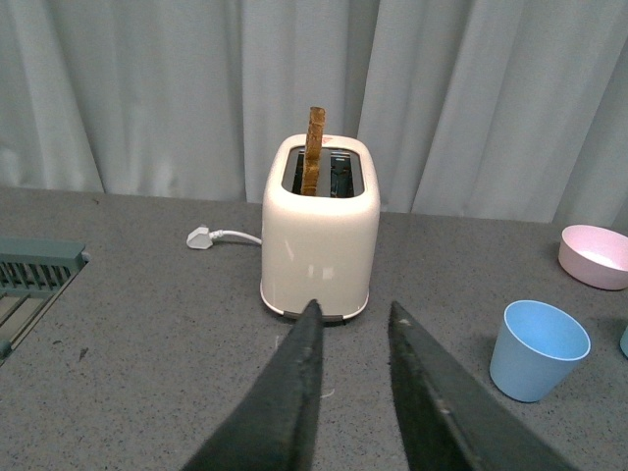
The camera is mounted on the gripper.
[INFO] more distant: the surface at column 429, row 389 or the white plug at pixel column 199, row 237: the white plug at pixel column 199, row 237
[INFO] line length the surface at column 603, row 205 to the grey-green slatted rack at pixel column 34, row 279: 97 cm
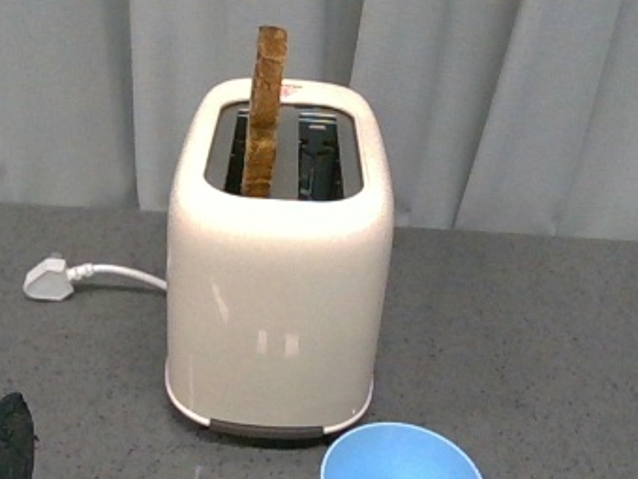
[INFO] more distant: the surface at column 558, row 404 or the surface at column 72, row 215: the surface at column 72, row 215
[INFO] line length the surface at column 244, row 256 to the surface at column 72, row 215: 37 cm
